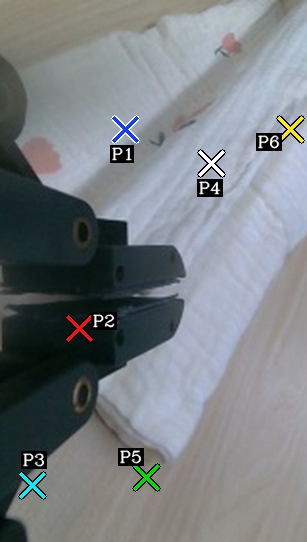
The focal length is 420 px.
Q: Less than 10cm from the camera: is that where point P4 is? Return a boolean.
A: False
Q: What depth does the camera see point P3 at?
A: It's 13.3cm away.
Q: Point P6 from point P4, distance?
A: Approximately 8.9cm.
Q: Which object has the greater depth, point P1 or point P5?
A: Point P1 is farther.
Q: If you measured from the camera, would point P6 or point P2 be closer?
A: The closer one is point P2.
